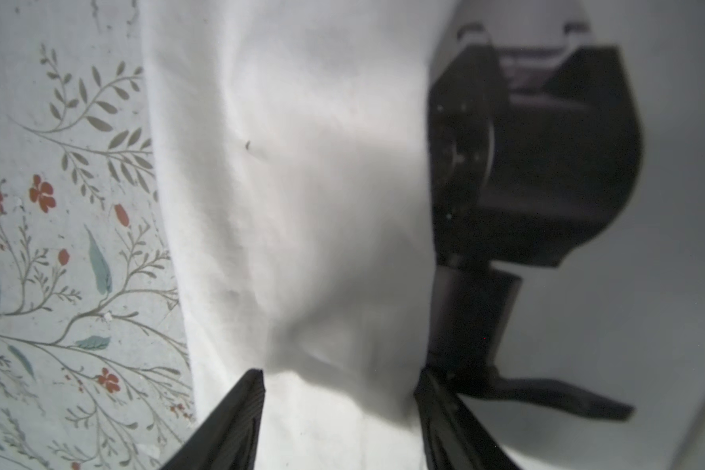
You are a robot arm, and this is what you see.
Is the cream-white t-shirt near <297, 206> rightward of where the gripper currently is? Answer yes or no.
No
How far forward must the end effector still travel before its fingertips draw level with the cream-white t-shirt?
2.2 cm
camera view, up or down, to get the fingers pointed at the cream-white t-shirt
Up
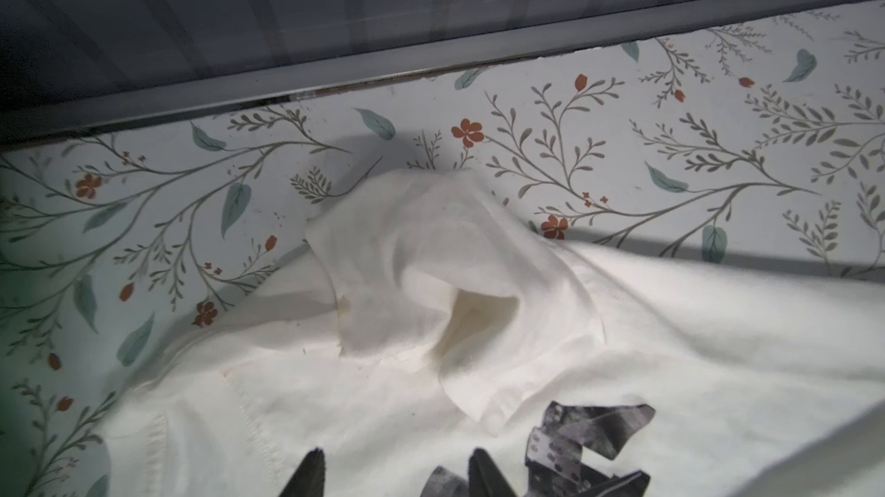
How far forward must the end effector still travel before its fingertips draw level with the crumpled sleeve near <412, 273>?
7.6 cm
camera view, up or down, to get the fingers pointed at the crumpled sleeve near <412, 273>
Up
